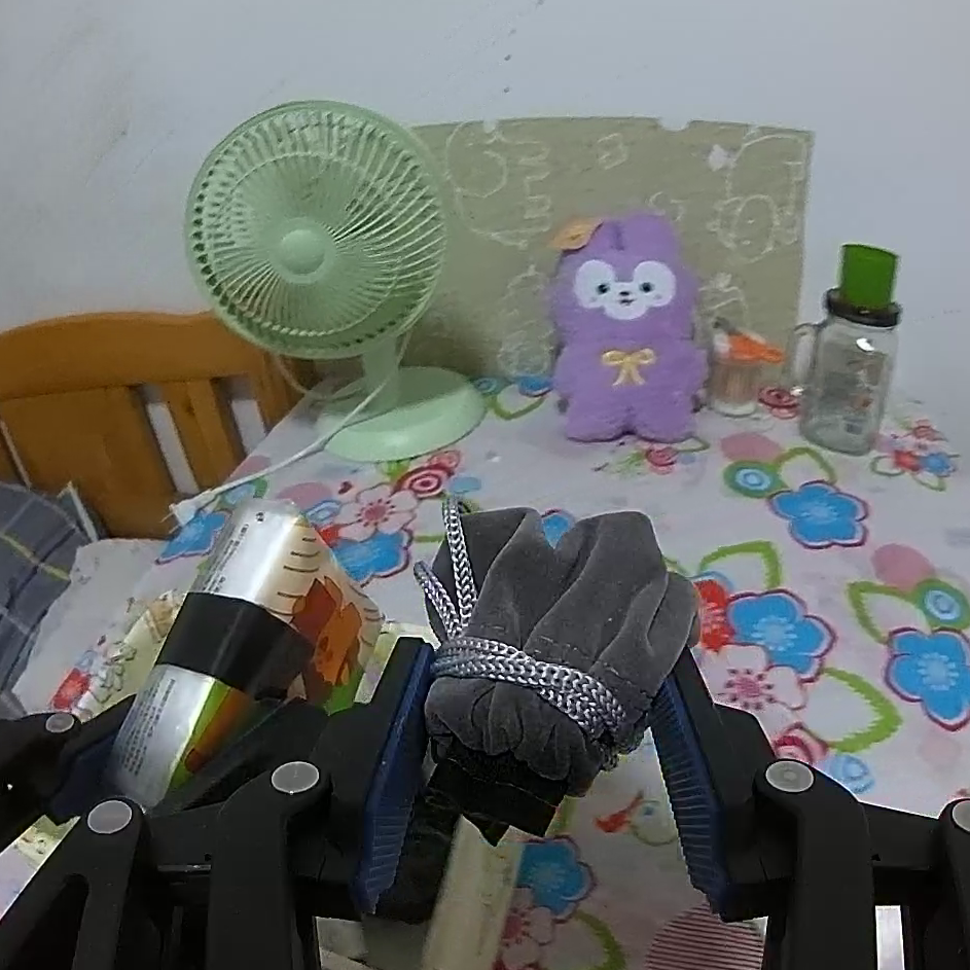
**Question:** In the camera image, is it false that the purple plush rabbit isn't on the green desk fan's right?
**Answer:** yes

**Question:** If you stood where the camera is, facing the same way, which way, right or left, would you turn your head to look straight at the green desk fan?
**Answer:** left

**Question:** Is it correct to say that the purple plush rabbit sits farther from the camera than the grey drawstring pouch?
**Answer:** yes

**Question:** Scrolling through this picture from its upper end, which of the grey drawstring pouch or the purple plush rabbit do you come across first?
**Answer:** the purple plush rabbit

